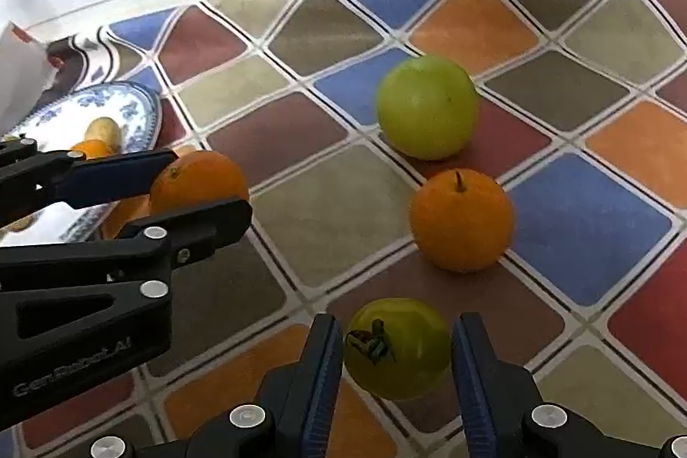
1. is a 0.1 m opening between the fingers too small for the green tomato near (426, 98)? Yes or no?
no
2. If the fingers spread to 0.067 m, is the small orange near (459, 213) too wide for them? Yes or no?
no
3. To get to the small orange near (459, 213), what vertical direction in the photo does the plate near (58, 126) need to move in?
down
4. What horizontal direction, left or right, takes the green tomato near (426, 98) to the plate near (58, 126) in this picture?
left
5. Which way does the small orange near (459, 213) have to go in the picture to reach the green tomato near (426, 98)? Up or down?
up
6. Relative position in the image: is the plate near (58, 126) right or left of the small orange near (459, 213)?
left
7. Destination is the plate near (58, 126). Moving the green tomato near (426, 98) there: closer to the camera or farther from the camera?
farther
